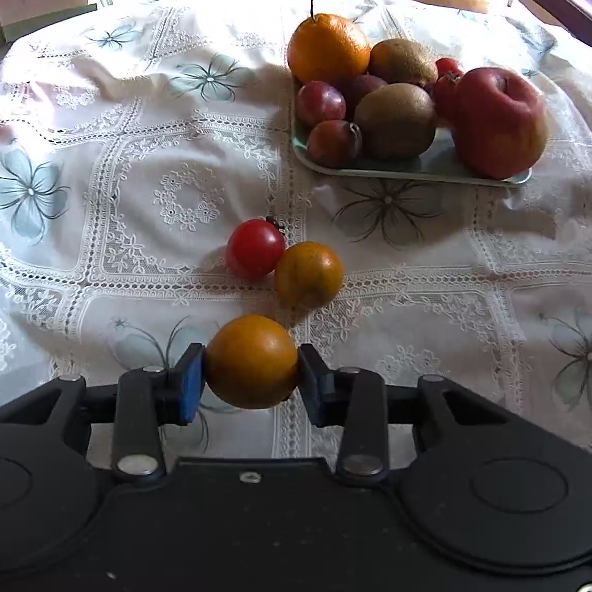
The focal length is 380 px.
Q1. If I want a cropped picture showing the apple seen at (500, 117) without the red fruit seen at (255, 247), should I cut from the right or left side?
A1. left

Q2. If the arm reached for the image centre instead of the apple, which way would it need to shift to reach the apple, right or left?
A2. right

